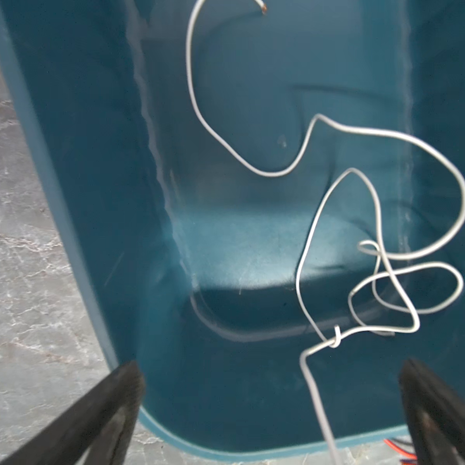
Estimate the sideways and vertical offset of the teal bin at column 90, row 161 from the gripper's line of sight.
A: 63 mm left, then 66 mm up
B: 63 mm right, then 66 mm down
C: 63 mm left, then 66 mm down
D: 63 mm right, then 66 mm up

A

How far should the end effector advance along its axis to be level with the teal bin at column 90, row 161?
A: 35 mm
B: 17 mm
C: 71 mm
D: 146 mm

A

